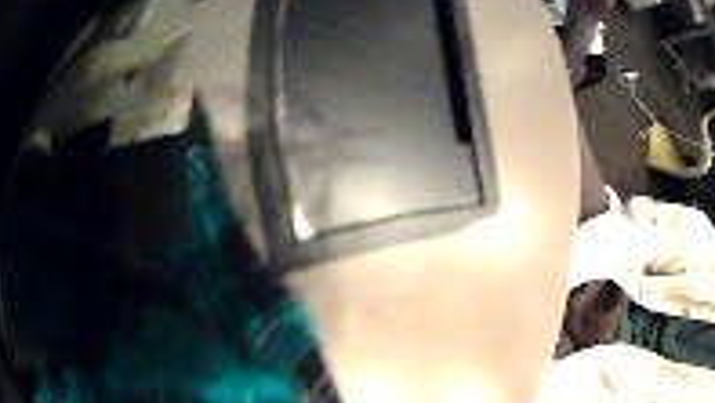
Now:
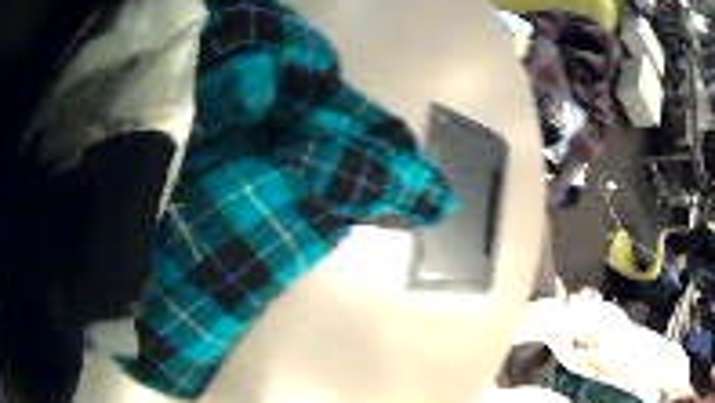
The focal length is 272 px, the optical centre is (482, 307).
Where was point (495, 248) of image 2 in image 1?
[482, 133]
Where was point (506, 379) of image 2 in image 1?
[567, 342]
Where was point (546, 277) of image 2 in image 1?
[592, 187]
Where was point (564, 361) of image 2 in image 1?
[638, 297]
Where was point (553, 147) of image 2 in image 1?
[551, 3]
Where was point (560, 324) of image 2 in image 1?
[626, 248]
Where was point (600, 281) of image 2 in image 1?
[646, 186]
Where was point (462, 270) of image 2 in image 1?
[418, 190]
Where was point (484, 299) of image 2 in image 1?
[491, 241]
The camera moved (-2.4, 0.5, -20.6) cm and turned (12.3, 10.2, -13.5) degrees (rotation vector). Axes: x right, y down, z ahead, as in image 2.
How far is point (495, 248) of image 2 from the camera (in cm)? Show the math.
In image 1: (482, 133)
Lens distortion: too large to triangulate
Estimated depth ≈ 38.0 cm
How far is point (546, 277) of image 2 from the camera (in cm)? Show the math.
In image 1: (592, 187)
Lens distortion: too large to triangulate
Estimated depth ≈ 71.7 cm
